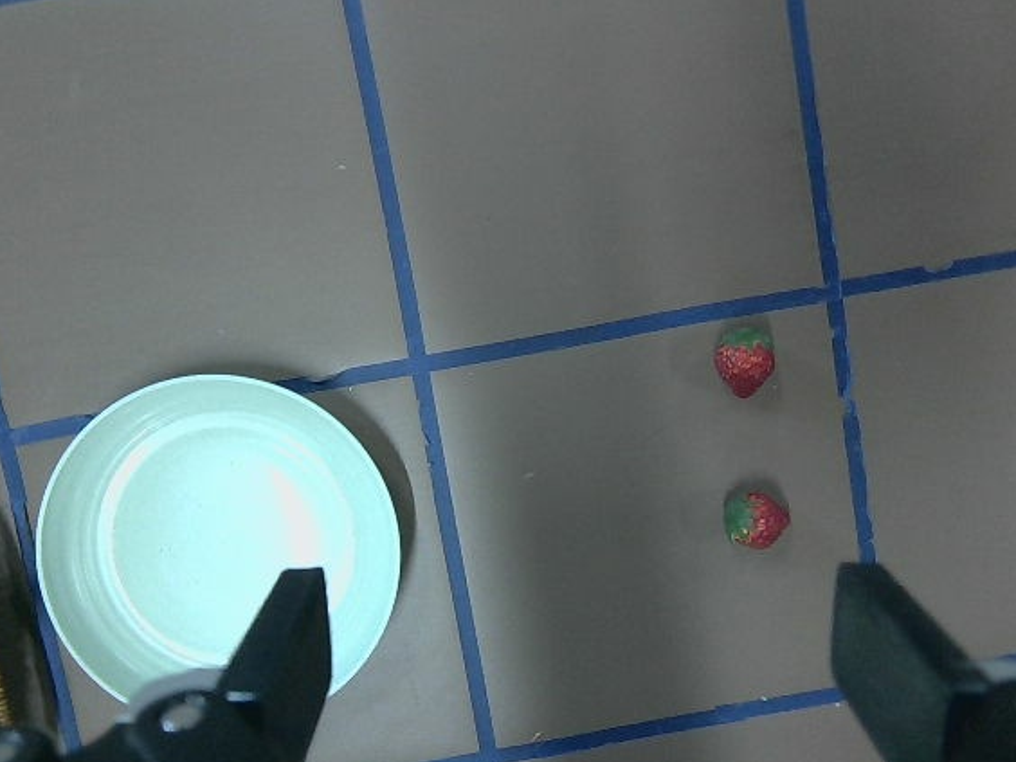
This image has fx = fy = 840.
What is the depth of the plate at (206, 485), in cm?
43.6
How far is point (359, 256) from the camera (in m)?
0.46
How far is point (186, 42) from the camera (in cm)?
44.4
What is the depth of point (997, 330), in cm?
47.0
